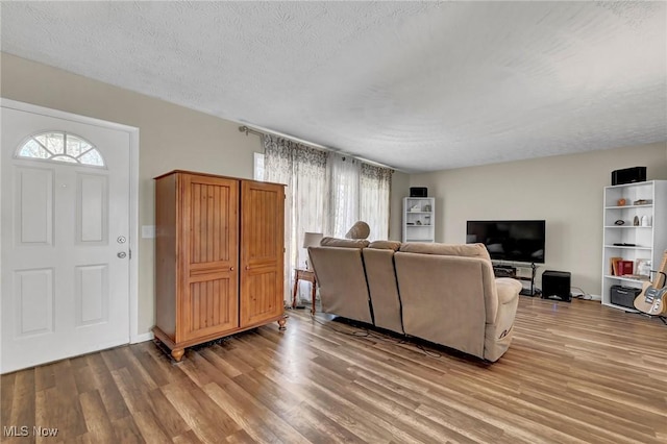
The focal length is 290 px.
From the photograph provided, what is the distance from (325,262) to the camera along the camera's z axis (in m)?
3.39

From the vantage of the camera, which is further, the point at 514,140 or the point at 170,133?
the point at 514,140

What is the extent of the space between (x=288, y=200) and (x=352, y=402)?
9.19 feet

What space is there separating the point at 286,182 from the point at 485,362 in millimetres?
3122

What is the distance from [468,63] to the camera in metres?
2.20

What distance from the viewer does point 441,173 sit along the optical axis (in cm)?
655

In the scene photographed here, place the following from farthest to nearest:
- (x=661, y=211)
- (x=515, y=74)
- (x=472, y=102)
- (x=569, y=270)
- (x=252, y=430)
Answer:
(x=569, y=270) → (x=661, y=211) → (x=472, y=102) → (x=515, y=74) → (x=252, y=430)

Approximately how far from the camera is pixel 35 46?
6.91ft

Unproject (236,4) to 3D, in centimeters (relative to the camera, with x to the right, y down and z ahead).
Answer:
(-56, -126, 165)

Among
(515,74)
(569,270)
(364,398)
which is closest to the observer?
(364,398)

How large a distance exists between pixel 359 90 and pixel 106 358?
129 inches

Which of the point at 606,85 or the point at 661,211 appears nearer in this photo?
the point at 606,85

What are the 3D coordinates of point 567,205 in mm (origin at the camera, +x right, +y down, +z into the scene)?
(4102, -283, 5008)

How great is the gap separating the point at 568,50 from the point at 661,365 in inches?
107

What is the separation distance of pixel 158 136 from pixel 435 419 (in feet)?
11.2

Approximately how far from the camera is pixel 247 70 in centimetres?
237

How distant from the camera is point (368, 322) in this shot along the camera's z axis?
321cm

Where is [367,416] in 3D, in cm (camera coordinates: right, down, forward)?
(21, 120, 177)

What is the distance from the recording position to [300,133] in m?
3.99

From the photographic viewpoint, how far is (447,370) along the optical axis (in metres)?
2.34

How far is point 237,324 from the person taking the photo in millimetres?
2850

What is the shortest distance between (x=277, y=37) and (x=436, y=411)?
2.66 m
